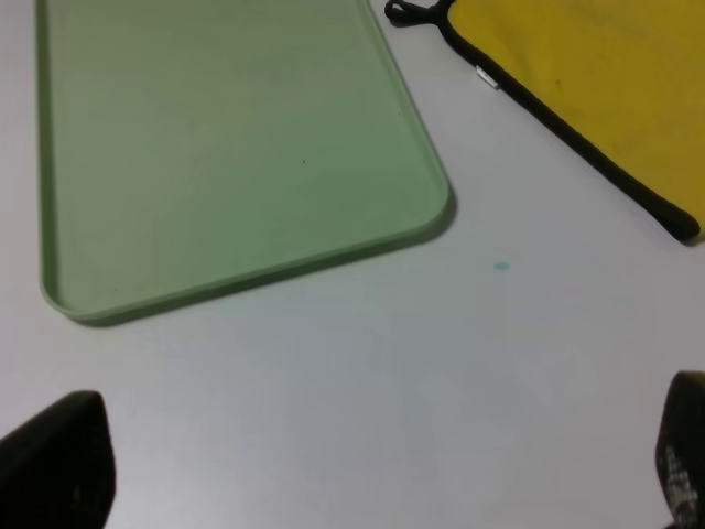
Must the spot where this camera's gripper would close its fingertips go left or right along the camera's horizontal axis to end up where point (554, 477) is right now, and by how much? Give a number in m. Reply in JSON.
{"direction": "right", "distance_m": 0.100}

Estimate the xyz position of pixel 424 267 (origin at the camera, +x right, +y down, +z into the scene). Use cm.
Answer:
(4.2, -0.1, 42.4)

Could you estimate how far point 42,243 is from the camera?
43.9cm

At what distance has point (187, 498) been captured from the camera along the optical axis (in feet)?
1.170

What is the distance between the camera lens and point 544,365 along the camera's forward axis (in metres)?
0.387

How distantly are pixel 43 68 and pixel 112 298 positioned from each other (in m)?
0.225

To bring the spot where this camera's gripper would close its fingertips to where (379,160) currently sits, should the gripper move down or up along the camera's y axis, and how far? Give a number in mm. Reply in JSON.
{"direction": "up", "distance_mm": 106}

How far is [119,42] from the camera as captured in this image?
54.2cm

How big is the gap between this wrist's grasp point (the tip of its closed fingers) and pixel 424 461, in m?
0.250

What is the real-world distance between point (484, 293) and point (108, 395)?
9.07 inches

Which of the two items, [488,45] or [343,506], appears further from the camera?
[488,45]

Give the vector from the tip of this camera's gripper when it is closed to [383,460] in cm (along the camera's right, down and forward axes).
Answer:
(1.1, 7.3, 23.9)

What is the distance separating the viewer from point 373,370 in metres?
0.389

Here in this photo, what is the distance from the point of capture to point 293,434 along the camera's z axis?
372 millimetres

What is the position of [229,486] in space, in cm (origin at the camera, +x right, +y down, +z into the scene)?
(-6.9, 11.6, 35.9)

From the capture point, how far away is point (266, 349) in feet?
1.309

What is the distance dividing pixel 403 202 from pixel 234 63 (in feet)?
0.618

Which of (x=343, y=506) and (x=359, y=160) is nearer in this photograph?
(x=343, y=506)

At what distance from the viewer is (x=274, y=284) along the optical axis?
42.2 centimetres

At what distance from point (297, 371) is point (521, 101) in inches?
10.14

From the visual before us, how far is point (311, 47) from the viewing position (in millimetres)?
530

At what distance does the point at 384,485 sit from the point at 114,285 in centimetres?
20.9

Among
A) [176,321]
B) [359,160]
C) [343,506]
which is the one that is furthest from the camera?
[359,160]

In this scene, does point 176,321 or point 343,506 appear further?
point 176,321

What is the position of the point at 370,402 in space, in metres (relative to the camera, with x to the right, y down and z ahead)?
(0.007, 0.076, 0.379)

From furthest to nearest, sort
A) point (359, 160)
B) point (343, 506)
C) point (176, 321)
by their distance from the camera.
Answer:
point (359, 160) > point (176, 321) > point (343, 506)

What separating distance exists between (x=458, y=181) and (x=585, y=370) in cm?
15.2
